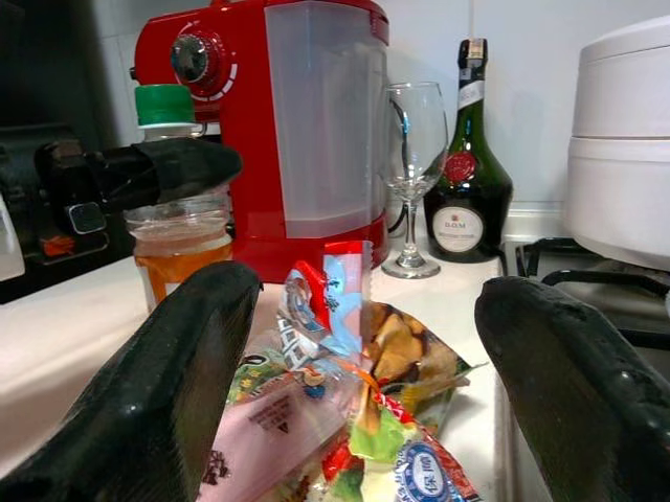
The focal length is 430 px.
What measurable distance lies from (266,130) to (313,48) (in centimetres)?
8.4

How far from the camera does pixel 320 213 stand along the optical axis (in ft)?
1.355

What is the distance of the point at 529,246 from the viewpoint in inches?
17.25

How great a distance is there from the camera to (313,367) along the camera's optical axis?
15.6 centimetres

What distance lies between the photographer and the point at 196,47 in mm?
383

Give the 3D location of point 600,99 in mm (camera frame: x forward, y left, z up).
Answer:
(319, -204, 111)

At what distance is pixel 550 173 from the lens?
49.9cm

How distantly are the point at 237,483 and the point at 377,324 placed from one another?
0.085 m

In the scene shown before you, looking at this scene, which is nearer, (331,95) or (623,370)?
(623,370)

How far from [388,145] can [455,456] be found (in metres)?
0.318

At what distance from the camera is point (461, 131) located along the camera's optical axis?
0.449m

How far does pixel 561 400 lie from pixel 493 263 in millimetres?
413

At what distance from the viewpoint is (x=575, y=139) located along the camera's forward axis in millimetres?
354

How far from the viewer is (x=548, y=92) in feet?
1.573

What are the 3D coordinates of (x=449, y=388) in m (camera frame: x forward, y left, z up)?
(0.203, -0.056, -0.069)

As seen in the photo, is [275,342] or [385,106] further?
[385,106]

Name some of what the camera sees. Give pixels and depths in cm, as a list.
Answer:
- bag (345, 396): 15.1 cm

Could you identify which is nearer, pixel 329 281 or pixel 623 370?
pixel 623 370
